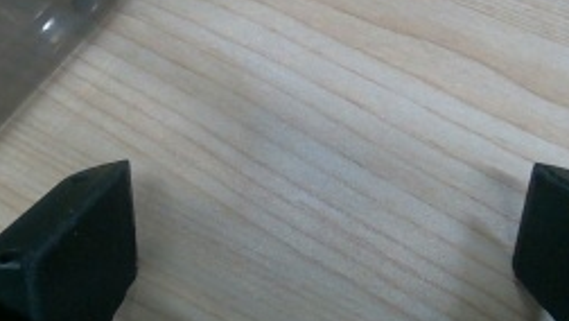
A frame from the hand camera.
Input: the camera and the spot at pixel (77, 224) more than 5 cm apart? (Y/N)
Output: Y
Input: How far away from the viewer does the spot at pixel (177, 127) sit?
Output: In camera coordinates, the spot at pixel (177, 127) has a depth of 11.7 cm.
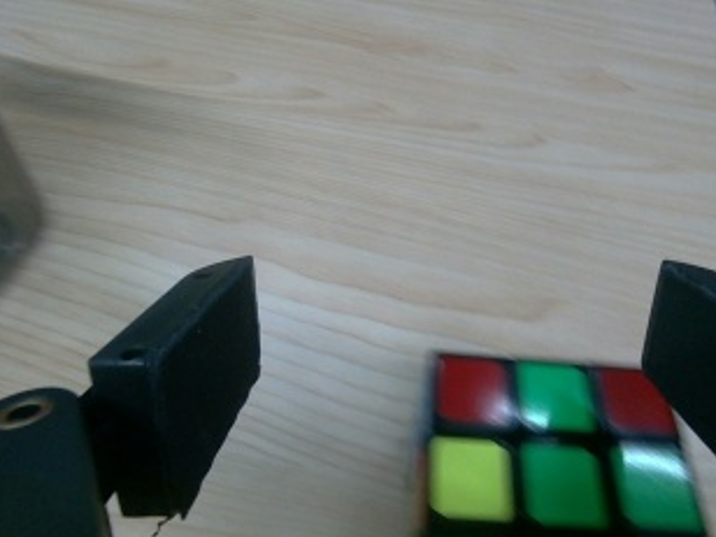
Input: the camera and the spot at pixel (531, 24) more than 60 cm apart? (Y/N)
Output: N
Input: How far away from the viewer does the spot at pixel (140, 203) sit?
Output: In camera coordinates, the spot at pixel (140, 203) has a depth of 22.4 cm.
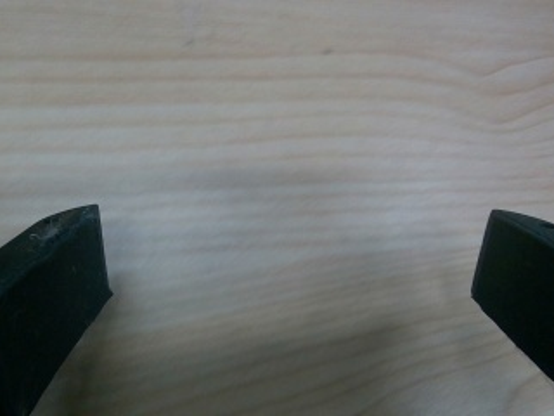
Input: the camera and the spot at pixel (246, 56) more than 9.3 cm apart? (Y/N)
Output: Y
Input: How far away from the viewer does the spot at pixel (520, 319) sit?
Output: In camera coordinates, the spot at pixel (520, 319) has a depth of 8.2 cm.
